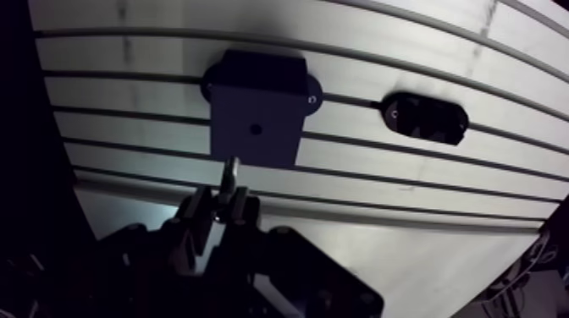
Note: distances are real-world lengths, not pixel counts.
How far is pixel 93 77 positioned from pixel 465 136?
1.402 feet

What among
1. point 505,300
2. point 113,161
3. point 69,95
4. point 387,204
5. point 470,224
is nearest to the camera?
point 69,95

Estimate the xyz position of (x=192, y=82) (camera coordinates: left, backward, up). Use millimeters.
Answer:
(89, -310, 86)

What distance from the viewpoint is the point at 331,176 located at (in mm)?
388

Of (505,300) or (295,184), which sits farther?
(505,300)

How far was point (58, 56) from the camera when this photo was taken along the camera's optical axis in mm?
279

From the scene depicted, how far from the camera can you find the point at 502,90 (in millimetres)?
298

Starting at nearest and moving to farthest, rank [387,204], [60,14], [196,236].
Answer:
[196,236], [60,14], [387,204]

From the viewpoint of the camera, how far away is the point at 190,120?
345mm

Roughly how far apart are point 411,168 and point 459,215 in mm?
147

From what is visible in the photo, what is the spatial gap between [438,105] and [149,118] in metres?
0.312

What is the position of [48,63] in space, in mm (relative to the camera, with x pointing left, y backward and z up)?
(263, -284, 119)

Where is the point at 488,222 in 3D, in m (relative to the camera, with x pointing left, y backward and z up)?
(-0.338, -0.446, -0.089)

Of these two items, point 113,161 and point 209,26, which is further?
point 113,161

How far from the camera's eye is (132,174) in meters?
0.406

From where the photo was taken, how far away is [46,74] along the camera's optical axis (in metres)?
0.297

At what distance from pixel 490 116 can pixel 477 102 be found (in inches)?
1.20

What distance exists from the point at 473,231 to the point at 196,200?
0.461 meters

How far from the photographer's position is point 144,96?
12.56 inches

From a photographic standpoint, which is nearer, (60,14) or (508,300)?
(60,14)

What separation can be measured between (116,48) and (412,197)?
39.7cm

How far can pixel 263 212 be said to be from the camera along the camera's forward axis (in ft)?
1.401

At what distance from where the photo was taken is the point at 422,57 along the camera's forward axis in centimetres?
27.6
